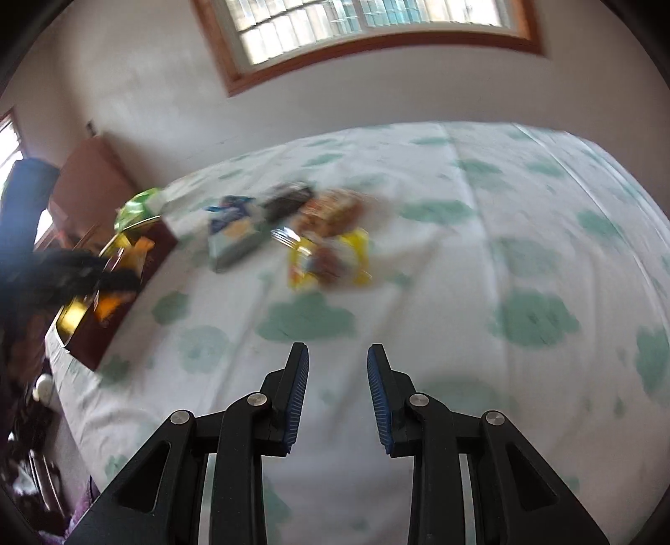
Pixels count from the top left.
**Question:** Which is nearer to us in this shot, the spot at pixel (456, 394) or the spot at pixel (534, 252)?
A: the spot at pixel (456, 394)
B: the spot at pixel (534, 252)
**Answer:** A: the spot at pixel (456, 394)

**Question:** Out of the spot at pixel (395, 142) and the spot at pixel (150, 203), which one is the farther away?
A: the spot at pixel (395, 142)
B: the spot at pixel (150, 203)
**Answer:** B: the spot at pixel (150, 203)

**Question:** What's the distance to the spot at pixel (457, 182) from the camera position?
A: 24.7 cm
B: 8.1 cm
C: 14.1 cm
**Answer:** A: 24.7 cm

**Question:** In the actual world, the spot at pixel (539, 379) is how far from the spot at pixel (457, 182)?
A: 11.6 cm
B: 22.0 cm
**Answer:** B: 22.0 cm

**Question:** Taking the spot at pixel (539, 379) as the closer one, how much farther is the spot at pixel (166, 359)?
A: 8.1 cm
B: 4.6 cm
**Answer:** A: 8.1 cm

